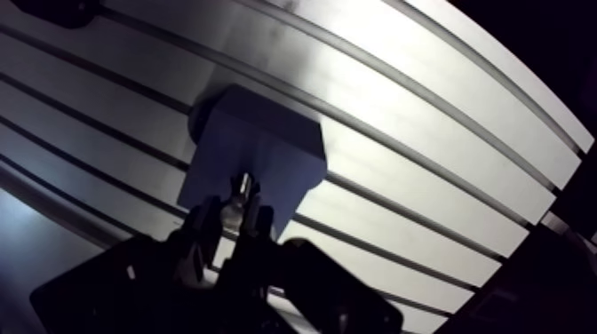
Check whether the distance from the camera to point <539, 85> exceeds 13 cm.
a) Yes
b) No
a) Yes

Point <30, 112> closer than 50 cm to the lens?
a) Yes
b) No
a) Yes

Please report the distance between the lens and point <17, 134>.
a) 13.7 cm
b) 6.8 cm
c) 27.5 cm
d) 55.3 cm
c) 27.5 cm

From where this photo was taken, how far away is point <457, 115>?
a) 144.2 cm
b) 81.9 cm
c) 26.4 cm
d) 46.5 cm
c) 26.4 cm

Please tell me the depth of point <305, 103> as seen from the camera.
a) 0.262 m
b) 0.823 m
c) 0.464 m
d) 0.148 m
a) 0.262 m

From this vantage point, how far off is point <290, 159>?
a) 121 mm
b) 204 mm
b) 204 mm

